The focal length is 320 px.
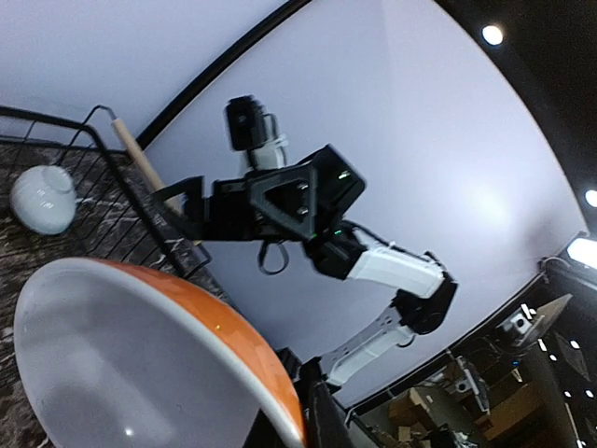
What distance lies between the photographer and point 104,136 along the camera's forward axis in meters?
0.71

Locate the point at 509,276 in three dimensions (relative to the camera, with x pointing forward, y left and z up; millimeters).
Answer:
(723, -596, -140)

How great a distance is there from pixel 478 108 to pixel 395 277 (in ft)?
1.83

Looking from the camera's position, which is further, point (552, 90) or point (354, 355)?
point (552, 90)

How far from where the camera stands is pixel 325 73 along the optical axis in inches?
30.10

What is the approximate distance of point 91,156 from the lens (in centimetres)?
64.5

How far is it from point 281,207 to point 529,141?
2.588 ft

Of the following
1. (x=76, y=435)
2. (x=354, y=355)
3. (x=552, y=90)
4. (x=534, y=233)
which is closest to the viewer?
(x=76, y=435)

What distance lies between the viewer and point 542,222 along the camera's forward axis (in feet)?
2.25

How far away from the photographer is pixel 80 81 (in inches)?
19.61

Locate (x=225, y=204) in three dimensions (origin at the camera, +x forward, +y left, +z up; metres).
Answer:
(0.326, 0.067, 0.021)

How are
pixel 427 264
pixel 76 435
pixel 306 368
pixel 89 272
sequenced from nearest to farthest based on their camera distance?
pixel 89 272 → pixel 76 435 → pixel 427 264 → pixel 306 368

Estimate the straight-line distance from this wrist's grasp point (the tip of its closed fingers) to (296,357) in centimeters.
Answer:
82.9

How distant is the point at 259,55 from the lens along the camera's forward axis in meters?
0.79

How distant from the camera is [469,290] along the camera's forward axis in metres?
0.75

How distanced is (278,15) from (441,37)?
445mm

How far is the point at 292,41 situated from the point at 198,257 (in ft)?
2.06

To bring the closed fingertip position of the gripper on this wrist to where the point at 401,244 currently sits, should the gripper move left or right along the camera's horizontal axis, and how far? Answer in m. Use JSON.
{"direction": "right", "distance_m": 0.278}

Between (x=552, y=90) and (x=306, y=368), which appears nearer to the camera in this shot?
(x=306, y=368)

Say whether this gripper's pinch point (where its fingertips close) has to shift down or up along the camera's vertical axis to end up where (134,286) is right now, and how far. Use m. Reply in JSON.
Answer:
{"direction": "up", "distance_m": 0.041}

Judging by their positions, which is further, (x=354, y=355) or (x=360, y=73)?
(x=360, y=73)

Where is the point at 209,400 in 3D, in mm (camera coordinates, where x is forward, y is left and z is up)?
(115, 33, -72)

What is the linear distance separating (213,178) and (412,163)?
52.7 centimetres

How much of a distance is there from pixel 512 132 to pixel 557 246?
34.8 centimetres

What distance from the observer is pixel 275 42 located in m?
0.78

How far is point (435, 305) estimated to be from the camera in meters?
0.49

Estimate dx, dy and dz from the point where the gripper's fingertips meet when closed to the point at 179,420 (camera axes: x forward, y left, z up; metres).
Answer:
(0.025, 0.051, -0.032)
